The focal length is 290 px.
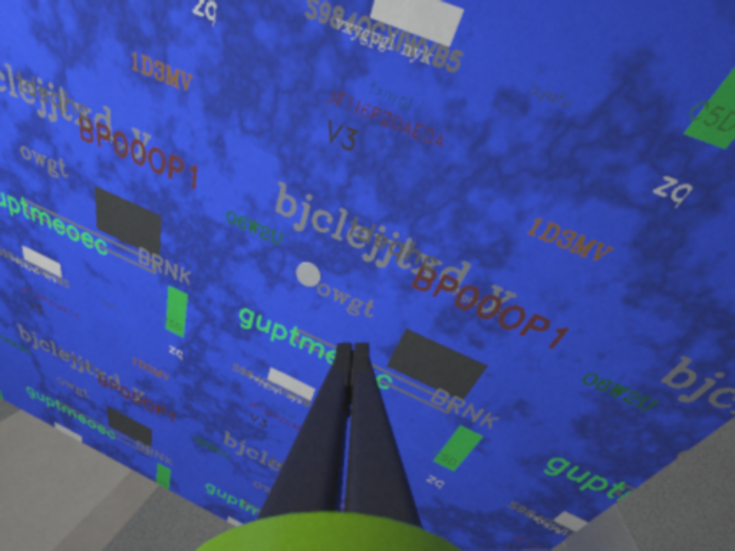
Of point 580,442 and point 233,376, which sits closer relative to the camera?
point 580,442

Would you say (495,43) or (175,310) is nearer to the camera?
(495,43)

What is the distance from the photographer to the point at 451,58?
0.169m

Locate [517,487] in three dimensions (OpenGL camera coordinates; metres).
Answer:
(0.142, -0.201, -0.274)

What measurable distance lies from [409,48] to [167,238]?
9.94 inches

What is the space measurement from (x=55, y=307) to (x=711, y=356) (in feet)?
2.040

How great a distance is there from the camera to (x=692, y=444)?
0.218 m

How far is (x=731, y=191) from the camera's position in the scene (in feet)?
0.526

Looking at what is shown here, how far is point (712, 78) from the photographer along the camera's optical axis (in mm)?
146

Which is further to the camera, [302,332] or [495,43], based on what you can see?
[302,332]

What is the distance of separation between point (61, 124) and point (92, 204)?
0.068m

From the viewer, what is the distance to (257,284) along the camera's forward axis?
10.29 inches

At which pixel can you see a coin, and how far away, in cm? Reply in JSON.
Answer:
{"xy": [309, 274], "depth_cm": 24.2}

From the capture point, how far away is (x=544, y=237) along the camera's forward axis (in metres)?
0.191

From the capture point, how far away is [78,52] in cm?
22.3

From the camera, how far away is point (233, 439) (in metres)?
0.355

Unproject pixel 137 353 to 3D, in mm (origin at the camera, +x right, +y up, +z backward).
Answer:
(-271, -92, -339)

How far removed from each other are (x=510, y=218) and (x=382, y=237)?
0.288 ft
